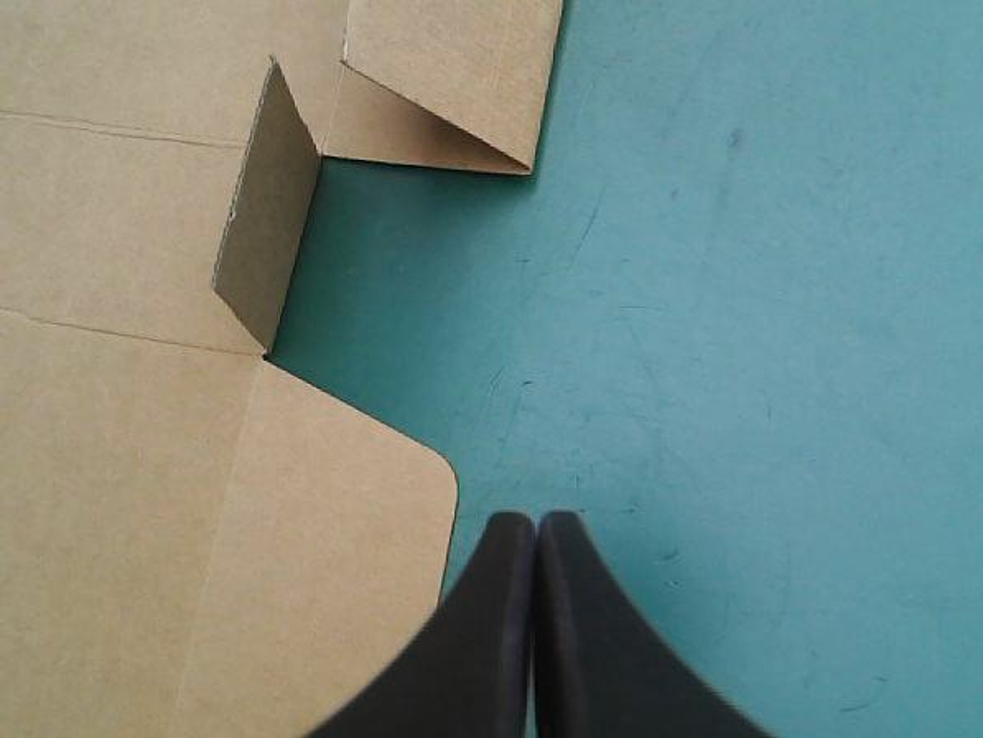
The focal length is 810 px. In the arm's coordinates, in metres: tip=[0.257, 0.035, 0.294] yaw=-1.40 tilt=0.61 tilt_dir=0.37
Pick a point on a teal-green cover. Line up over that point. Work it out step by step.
Teal-green cover: at (791, 330)
Going straight down, the gripper lands at: (596, 557)
Error right in the image: about 0.082 m
Error up in the image: about 0.095 m
Image right, in the arm's axes = (cos(yaw), sin(yaw)) = (cos(-1.40), sin(-1.40)) = (0.170, -0.985)
Image up, in the arm's axes = (-sin(yaw), cos(yaw)) = (0.985, 0.170)
Move = error right * image right + error up * image up = 0.082 * (0.170, -0.985) + 0.095 * (0.985, 0.170) = (0.108, -0.065) m
Goal = tip + move = (0.257, 0.035) + (0.108, -0.065) = (0.365, -0.030) m
Distance to move = sqrt(0.108^2 + (-0.065)^2) = 0.126 m
Lined up to begin with (within 0.02 m)? 0.126 >= 0.02, so no
